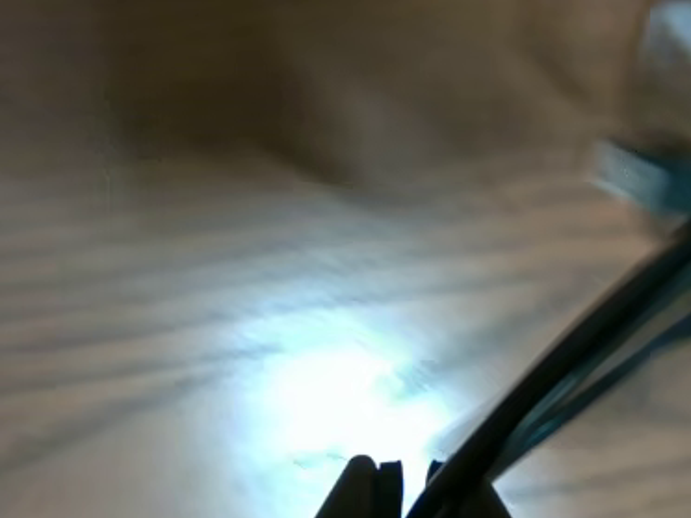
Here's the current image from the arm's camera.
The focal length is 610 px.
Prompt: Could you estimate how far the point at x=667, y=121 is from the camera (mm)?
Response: Approx. 160 millimetres.

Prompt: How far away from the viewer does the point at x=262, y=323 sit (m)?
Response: Approx. 0.161 metres.

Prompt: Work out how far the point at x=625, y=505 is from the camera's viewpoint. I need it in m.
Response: Approx. 0.191 metres.

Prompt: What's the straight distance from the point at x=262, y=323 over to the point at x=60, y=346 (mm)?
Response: Approx. 49 millimetres.

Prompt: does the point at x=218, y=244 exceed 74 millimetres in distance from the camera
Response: Yep.

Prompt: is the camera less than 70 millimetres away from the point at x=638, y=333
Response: Nope.

